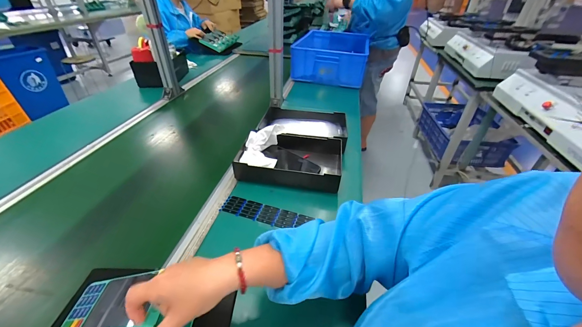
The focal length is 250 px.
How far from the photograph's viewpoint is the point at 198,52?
5.709 ft

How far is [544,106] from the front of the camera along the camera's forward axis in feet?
2.87

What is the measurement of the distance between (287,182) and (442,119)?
2.00 m

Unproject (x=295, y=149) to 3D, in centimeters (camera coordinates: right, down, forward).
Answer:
(1.3, -4.1, 70.5)

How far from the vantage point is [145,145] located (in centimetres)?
88.8

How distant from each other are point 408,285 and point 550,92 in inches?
45.76

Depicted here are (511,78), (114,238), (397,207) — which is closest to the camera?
(397,207)

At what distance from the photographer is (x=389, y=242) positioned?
28.1cm

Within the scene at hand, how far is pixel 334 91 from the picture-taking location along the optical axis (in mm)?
1148

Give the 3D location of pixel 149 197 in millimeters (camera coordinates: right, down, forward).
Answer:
(-456, 110, 796)

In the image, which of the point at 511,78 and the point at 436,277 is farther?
the point at 511,78

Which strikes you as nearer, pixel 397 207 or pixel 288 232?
pixel 397 207

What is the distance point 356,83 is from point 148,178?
36.59 inches

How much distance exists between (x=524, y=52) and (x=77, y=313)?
6.373 ft

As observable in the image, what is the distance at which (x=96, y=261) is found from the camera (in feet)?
2.35

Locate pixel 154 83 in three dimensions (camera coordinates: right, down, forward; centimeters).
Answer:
(-63.2, -37.0, 114.7)

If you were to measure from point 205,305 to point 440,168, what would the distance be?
1711 millimetres

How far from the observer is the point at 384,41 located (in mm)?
1456

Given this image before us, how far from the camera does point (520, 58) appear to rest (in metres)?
1.27

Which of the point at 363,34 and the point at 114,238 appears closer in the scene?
the point at 114,238

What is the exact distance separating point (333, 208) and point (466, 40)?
1.77 m

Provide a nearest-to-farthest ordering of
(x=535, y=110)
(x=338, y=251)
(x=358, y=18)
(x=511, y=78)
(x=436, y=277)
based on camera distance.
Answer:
(x=436, y=277) → (x=338, y=251) → (x=535, y=110) → (x=511, y=78) → (x=358, y=18)

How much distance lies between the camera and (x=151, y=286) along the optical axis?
27.8 centimetres
